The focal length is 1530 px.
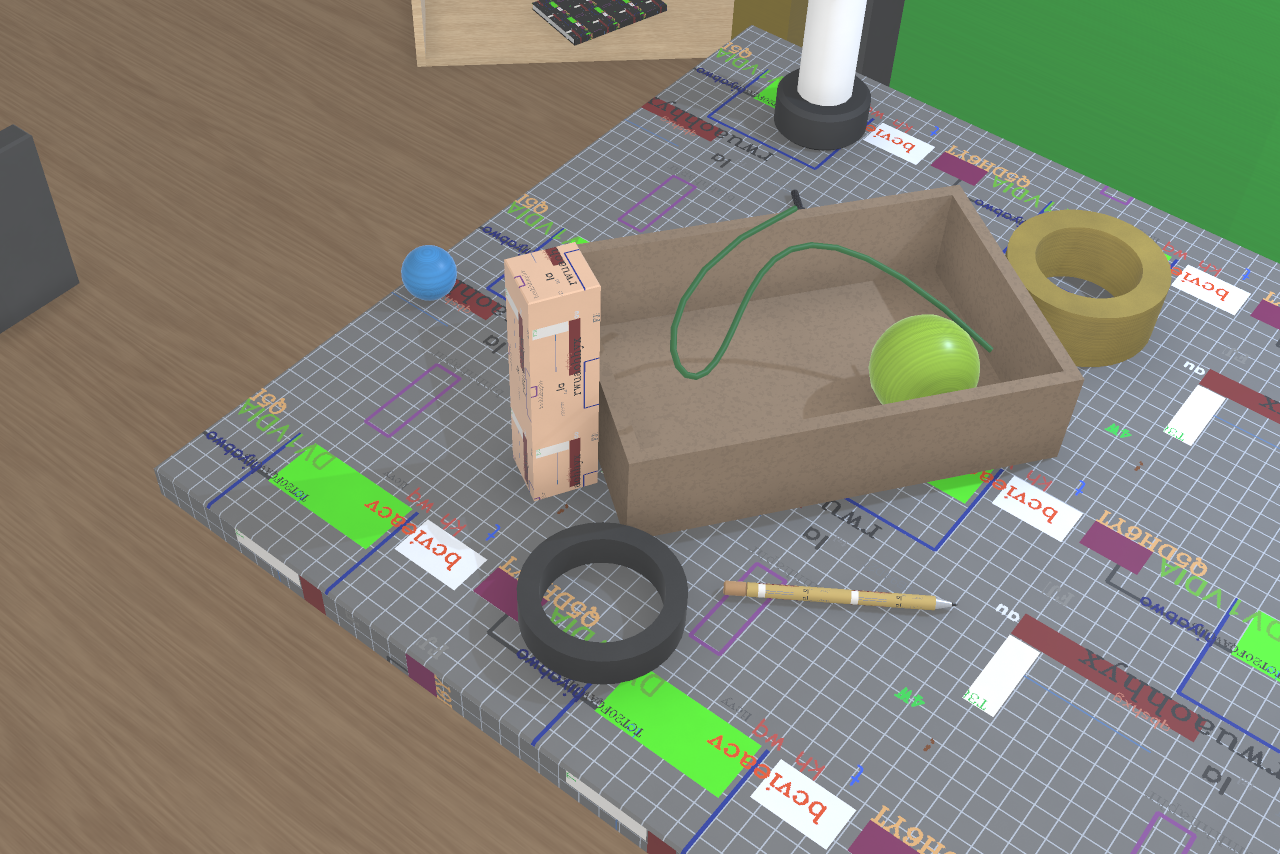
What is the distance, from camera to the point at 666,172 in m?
1.221

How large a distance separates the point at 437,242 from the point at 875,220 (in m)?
1.481

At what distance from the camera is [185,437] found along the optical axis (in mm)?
2183

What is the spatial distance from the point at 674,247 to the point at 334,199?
1597 millimetres

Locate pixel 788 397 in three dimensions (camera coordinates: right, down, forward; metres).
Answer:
(0.102, -0.020, 1.055)

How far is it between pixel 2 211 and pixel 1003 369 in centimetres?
164.9

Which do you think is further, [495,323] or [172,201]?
[172,201]

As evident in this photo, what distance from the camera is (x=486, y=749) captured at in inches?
73.27

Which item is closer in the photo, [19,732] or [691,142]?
[691,142]

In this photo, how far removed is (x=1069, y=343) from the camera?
1.075m

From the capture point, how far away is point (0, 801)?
179.5 cm

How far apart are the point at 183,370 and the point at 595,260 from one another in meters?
1.383

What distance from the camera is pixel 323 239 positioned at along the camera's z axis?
247.7 centimetres

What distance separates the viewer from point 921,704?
896mm

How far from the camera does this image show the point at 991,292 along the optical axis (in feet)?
3.482

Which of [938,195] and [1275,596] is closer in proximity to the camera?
[1275,596]

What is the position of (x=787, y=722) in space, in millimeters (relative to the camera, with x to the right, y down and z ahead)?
(85, 171, 886)
